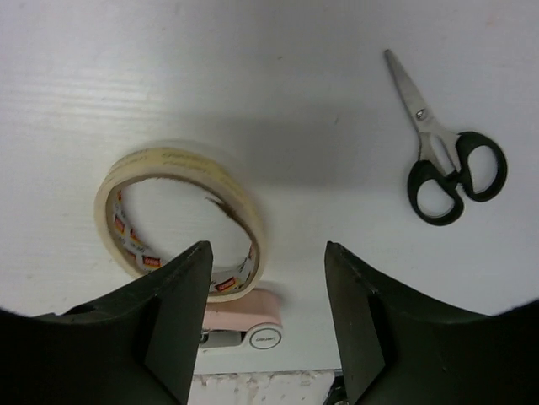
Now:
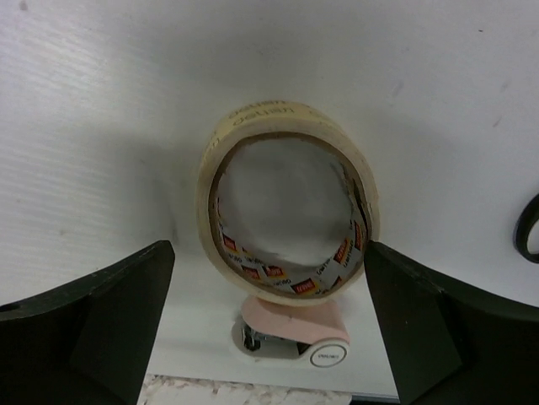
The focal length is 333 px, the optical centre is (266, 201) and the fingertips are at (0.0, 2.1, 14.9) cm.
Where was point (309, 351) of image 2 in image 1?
[246, 337]
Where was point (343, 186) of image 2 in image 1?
[223, 212]
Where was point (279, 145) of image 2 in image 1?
[172, 182]
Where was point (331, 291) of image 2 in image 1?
[246, 284]
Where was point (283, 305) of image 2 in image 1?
[210, 302]
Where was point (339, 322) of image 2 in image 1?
[268, 309]
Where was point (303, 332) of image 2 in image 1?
[236, 322]
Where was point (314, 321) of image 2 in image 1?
[241, 312]
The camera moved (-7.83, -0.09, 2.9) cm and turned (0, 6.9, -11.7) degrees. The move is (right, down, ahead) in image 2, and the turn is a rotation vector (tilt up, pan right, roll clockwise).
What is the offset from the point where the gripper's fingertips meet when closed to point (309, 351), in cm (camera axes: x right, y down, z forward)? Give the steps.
In image 1: (246, 337)
Lens distortion: small
Corrected for the turn = (246, 337) rotated by (0, -6.9, 11.7) degrees = (178, 329)
Parallax in x = 178 − 309 = -131 px
Pixels from centre = 178 − 266 = -88 px
Depth = (focal length × move right − pixels from centre × move ahead) / parallax = (333 × (-7.83) − (-88) × 2.9) / (-131) = (-2607.39 − (-255.2)) / (-131) = -2352.19 / (-131) = 18.0 cm
Right of the camera = (x − centre x) × depth / focal length = (309 − 266) × 18.0 / 333 = 2.3 cm
Down from the camera = (y − centre y) × depth / focal length = (351 − 201) × 18.0 / 333 = 8.1 cm
Offset = (right, down, depth) − fingertips = (2.3, 8.1, 18.0) − (0.0, 2.1, 14.9) = (2.3, 6.0, 3.1) cm
Between the fingers? no
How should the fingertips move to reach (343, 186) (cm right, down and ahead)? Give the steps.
In image 1: (223, 212)
Lens distortion: small
Corrected for the turn = (223, 212) rotated by (0, -6.9, 11.7) degrees = (180, 199)
Parallax in x = 180 − 343 = -163 px
Pixels from centre = 180 − 266 = -86 px
Depth = (focal length × move right − pixels from centre × move ahead) / parallax = (333 × (-7.83) − (-86) × 2.9) / (-163) = (-2607.39 − (-249.4)) / (-163) = -2357.99 / (-163) = 14.5 cm
Right of the camera = (x − centre x) × depth / focal length = (343 − 266) × 14.5 / 333 = 3.4 cm
Down from the camera = (y − centre y) × depth / focal length = (186 − 201) × 14.5 / 333 = -0.7 cm
Offset = (right, down, depth) − fingertips = (3.4, -0.7, 14.5) − (0.0, 2.1, 14.9) = (3.4, -2.8, -0.4) cm
Between the fingers? no
